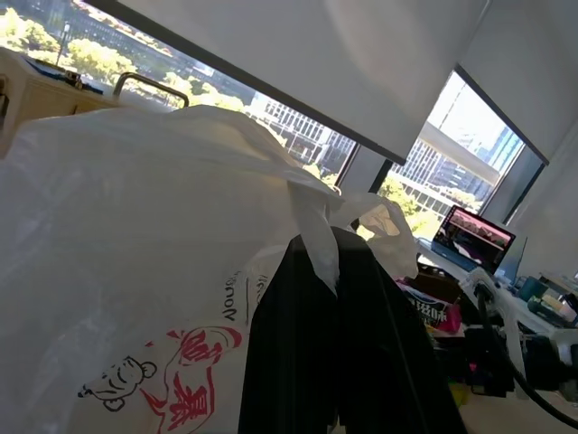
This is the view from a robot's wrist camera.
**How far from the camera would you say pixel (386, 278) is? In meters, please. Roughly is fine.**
0.07

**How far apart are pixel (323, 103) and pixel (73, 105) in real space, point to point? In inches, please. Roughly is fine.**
25

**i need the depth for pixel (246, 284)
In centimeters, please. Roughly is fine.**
13

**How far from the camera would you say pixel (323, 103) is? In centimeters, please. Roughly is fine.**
92

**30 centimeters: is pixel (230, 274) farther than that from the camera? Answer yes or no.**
No.

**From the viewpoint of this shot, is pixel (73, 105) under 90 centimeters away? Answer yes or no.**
Yes.

